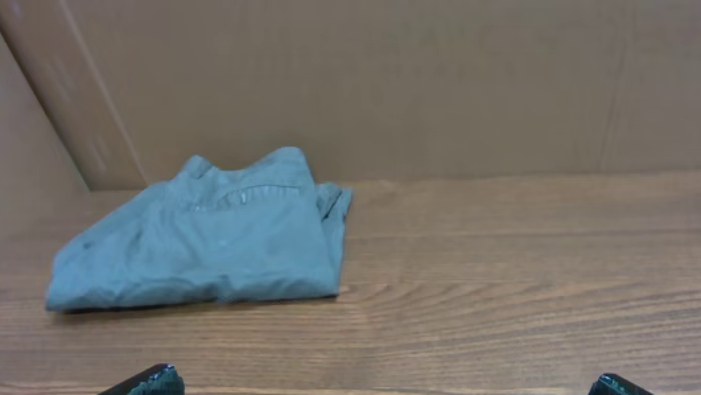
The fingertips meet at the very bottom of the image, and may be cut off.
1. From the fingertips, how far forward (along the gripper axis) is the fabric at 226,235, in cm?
I'd say 32.5 centimeters.
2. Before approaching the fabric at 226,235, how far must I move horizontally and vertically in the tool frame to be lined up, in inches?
Move 6.5 inches left and 4.7 inches down.
